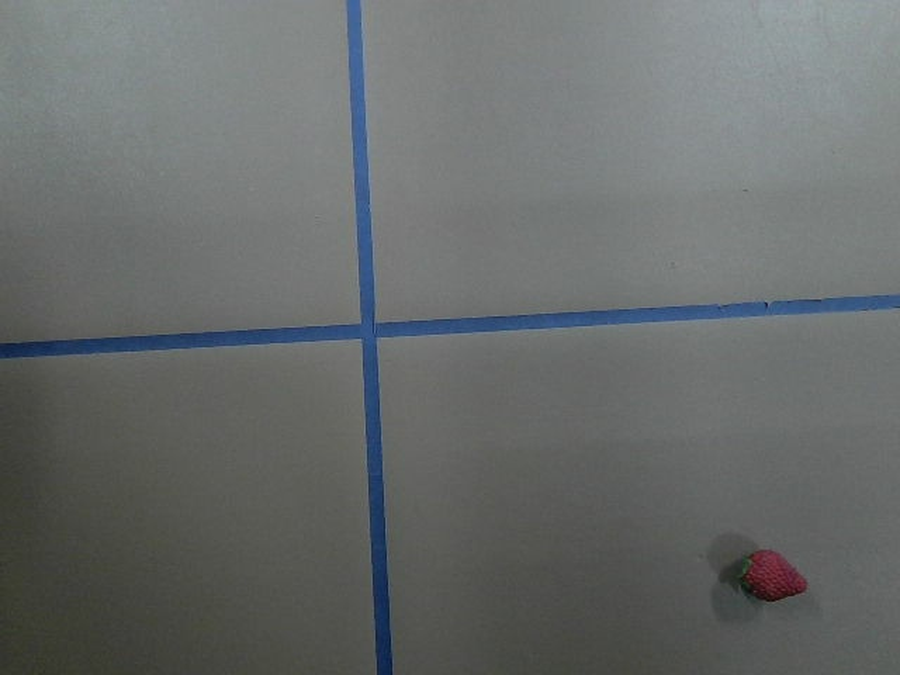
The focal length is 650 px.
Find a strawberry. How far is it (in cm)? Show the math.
Pixel: (769, 577)
Edges: (753, 594), (786, 563)
Apparent size = √((786 - 753)² + (594 - 563)²) = 45 px
Real size ≈ 2.7 cm
Distance = focal length · real size / apparent size = 650 · 2.7 / 45 = 39.0 cm
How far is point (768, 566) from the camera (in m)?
0.396
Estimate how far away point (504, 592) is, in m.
0.420
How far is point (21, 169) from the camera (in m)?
0.440
